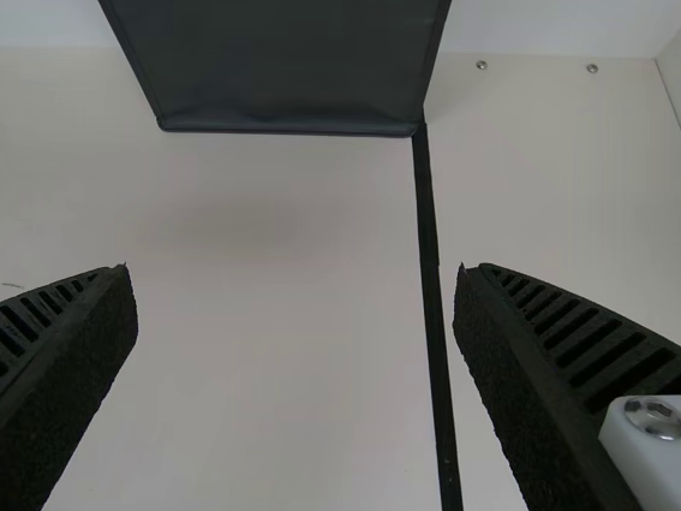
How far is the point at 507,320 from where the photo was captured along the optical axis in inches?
3.56

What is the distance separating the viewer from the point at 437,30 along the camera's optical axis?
422mm

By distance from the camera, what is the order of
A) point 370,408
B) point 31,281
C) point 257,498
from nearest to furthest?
point 257,498 < point 370,408 < point 31,281

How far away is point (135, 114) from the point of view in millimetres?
539

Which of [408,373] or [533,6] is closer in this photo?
[408,373]

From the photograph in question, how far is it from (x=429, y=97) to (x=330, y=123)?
0.437 feet

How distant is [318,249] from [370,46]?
0.200m

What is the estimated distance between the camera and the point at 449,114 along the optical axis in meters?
0.560

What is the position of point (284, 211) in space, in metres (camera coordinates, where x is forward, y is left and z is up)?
(0.496, 0.060, 0.047)

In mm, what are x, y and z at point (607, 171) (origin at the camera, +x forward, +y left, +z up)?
(538, -303, 96)

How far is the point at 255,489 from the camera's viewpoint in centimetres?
39.0

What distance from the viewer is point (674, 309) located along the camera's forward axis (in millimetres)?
474

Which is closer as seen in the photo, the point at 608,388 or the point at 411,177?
the point at 608,388

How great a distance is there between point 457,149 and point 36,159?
0.471m

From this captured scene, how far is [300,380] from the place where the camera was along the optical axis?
42.8cm

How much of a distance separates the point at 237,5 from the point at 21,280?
334 mm

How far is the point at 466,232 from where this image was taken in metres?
0.497

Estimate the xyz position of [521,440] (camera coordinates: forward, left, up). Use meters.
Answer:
(0.080, -0.031, -0.031)

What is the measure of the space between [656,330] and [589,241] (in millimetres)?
106

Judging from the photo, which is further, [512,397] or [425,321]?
[425,321]

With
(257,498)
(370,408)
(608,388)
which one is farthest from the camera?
(370,408)

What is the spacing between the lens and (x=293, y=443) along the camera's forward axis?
40.6 cm

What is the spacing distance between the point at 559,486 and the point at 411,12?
1.367 feet
